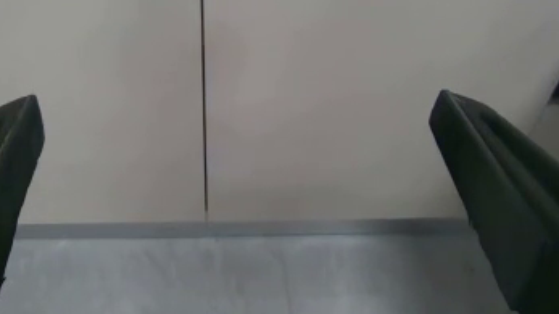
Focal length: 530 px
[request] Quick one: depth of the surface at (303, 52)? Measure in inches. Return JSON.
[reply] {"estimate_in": 21.8}
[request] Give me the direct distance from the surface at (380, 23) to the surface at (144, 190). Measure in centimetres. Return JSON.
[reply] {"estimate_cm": 36.6}
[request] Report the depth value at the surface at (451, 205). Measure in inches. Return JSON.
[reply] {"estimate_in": 30.6}
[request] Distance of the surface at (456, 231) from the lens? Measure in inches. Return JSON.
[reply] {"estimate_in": 35.5}
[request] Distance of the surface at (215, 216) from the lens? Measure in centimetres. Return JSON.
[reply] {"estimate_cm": 74.9}
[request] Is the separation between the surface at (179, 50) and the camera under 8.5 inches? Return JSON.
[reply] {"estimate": false}
